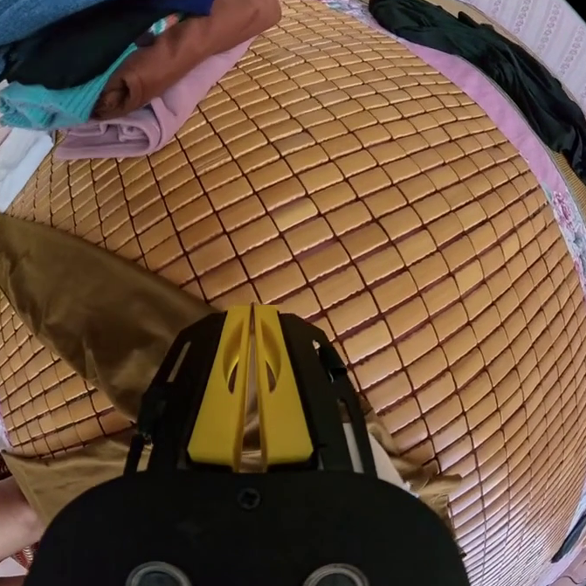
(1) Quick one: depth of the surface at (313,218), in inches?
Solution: 9.5 in
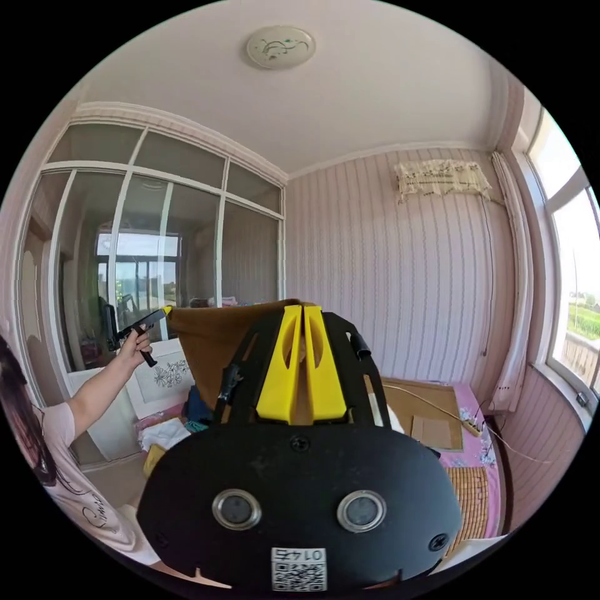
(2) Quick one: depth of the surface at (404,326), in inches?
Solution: 61.8 in
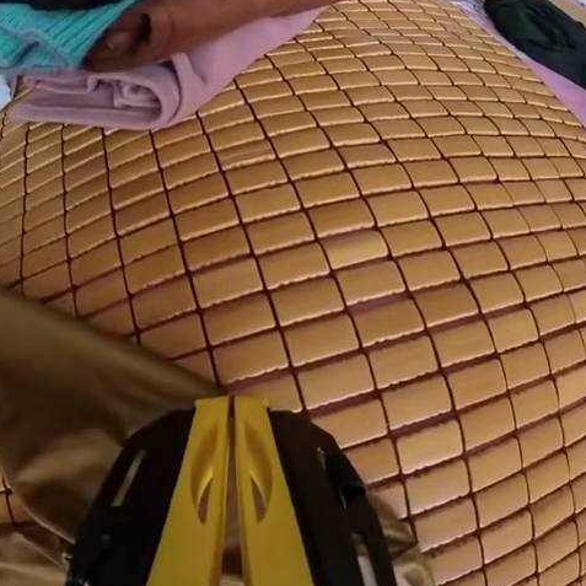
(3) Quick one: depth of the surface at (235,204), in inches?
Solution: 10.4 in
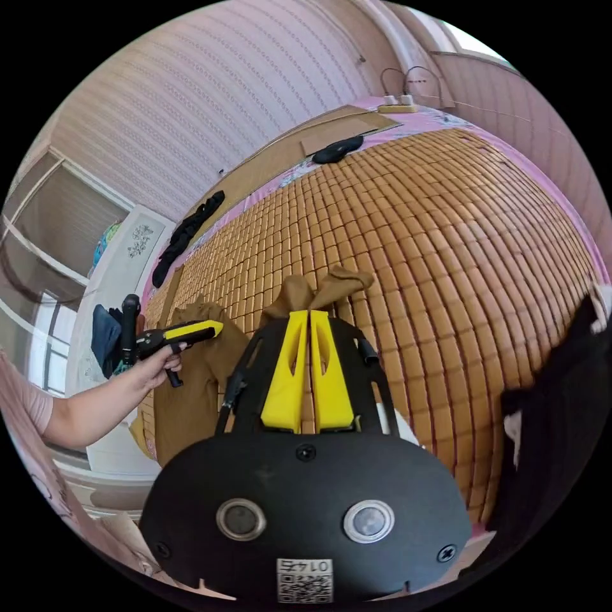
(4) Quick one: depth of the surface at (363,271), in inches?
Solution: 10.3 in
